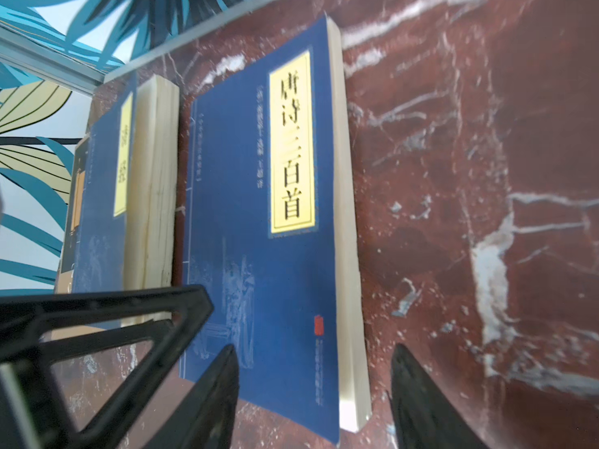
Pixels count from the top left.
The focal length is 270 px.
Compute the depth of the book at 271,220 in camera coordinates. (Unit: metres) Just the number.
0.153
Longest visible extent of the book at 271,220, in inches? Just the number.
7.5
